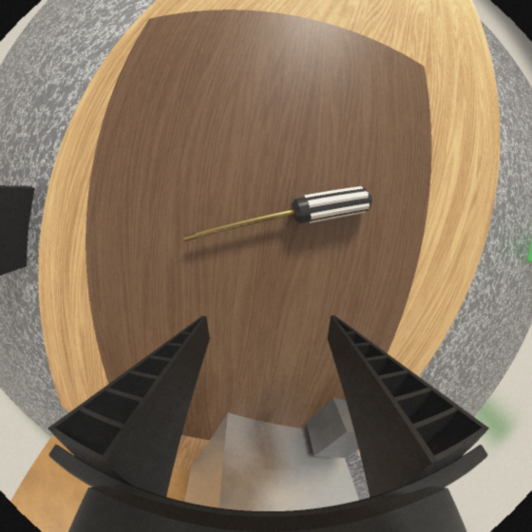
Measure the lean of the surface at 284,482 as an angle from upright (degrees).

0

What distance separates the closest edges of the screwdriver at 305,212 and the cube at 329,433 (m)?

0.195

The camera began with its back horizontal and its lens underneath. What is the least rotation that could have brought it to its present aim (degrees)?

13

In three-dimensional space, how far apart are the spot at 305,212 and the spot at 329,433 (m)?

0.221

